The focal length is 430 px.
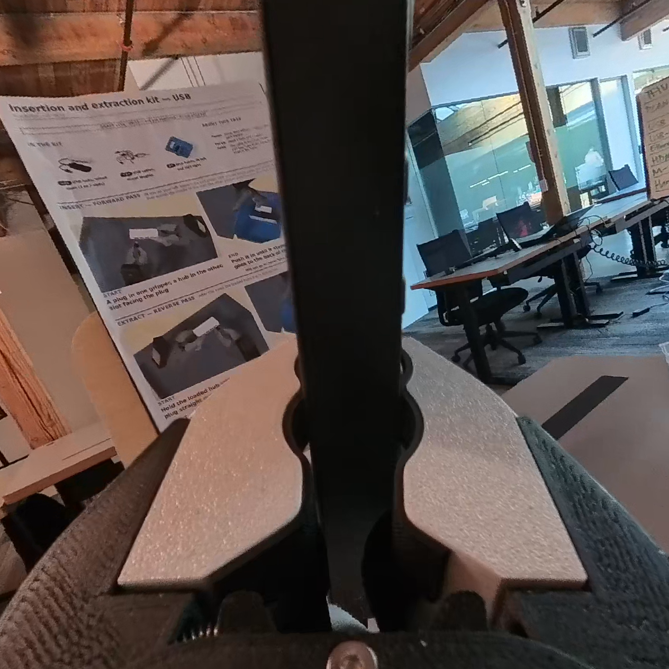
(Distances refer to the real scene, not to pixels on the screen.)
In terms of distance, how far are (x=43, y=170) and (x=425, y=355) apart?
47.8 centimetres

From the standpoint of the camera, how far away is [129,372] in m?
0.427

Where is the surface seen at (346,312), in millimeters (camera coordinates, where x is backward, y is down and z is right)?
(-83, -3, 3)

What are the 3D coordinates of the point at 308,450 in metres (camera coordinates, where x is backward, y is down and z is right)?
(-0.102, 0.030, -0.006)

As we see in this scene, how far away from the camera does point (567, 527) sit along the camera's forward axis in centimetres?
6.5

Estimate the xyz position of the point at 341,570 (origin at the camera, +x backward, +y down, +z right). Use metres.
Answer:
(-0.107, 0.064, 0.002)

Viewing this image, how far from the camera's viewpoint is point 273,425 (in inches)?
3.58

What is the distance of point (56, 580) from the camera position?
6.1 centimetres

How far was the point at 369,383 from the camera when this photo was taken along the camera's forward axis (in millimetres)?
89

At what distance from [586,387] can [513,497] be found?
768mm

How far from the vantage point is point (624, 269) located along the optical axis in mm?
4220

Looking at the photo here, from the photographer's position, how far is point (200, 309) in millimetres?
465

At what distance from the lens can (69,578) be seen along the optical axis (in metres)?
0.062

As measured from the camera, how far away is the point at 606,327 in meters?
2.999
